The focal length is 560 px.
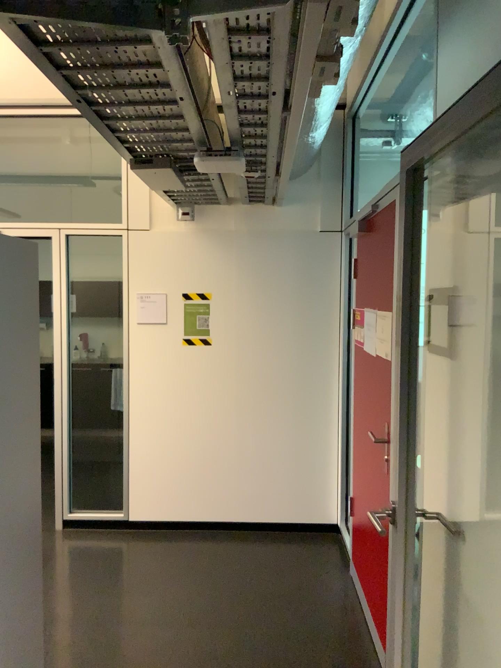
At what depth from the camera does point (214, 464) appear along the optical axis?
157 inches

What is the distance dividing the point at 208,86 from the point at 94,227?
2.31 meters

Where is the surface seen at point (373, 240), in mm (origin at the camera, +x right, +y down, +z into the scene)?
(612, -429, 2773)

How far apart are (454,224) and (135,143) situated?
135cm

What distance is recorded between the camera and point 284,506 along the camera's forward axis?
3986 millimetres

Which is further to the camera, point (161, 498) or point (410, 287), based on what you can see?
point (161, 498)

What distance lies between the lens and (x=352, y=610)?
296 cm

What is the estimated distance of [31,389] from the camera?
2.13 m

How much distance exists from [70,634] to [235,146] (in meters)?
2.45

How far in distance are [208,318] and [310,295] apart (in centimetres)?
73

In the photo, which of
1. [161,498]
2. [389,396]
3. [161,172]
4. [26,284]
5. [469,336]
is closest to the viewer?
[469,336]

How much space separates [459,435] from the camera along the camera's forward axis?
156cm

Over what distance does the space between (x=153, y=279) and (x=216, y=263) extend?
0.45m

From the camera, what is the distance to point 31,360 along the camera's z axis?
2.14 metres

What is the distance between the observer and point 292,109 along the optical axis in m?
1.85

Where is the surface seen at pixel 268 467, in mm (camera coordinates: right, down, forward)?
(137, 995, 3969)

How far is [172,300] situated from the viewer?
155 inches

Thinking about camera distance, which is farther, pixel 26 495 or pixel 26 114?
pixel 26 114

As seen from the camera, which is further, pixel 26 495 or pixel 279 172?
pixel 279 172

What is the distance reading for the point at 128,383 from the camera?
3.95m

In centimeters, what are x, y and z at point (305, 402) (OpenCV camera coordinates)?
(39, 53, 395)

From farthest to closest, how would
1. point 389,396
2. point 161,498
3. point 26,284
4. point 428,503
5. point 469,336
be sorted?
point 161,498
point 389,396
point 26,284
point 428,503
point 469,336

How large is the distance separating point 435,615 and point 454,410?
69 cm
